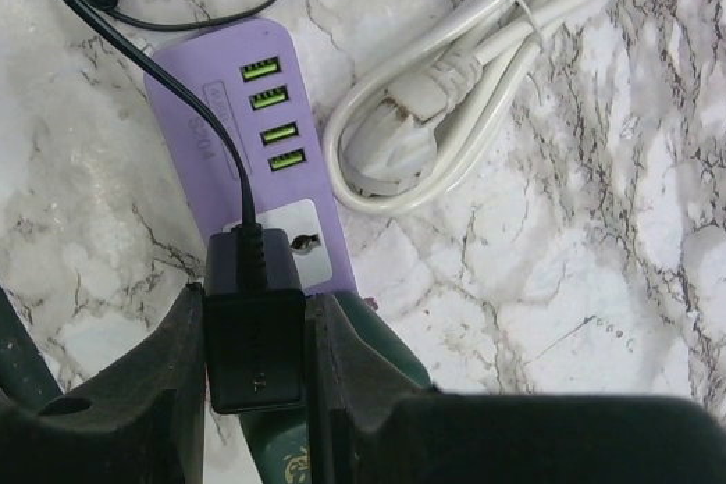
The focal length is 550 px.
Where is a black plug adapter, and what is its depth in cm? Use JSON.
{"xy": [252, 321], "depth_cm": 13.4}
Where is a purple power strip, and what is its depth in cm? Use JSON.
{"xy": [242, 68], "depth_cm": 17.6}
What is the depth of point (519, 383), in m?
0.286
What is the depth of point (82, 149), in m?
0.201
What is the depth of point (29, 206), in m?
0.205
